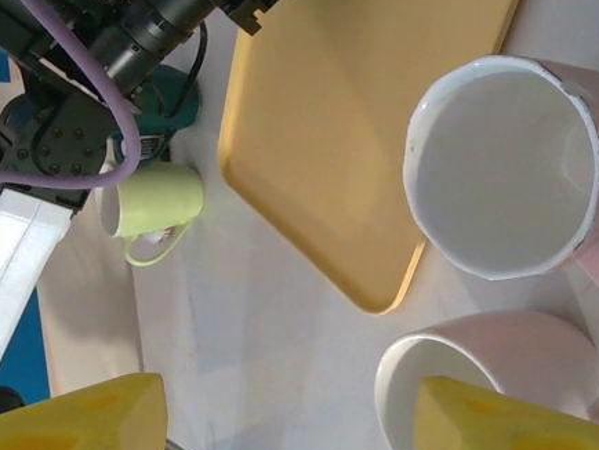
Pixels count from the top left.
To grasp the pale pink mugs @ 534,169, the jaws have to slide right.
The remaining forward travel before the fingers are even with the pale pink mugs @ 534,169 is nineteen centimetres.
